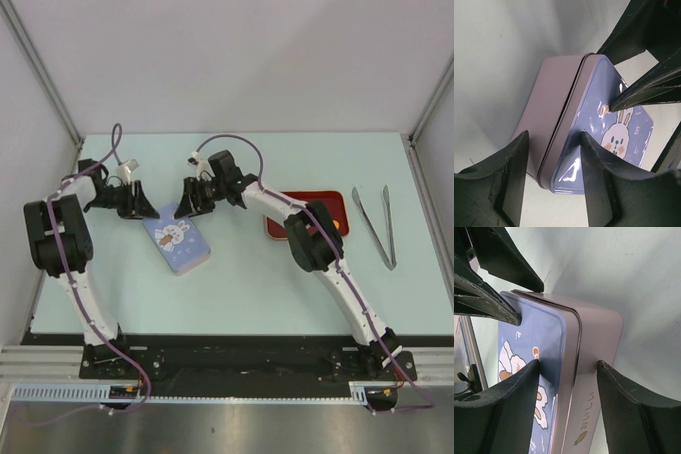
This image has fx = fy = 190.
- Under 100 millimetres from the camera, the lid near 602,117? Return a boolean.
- false
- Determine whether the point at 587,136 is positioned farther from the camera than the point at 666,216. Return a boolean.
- true
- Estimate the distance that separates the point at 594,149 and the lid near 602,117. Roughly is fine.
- 63 millimetres
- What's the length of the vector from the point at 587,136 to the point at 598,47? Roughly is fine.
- 151 millimetres
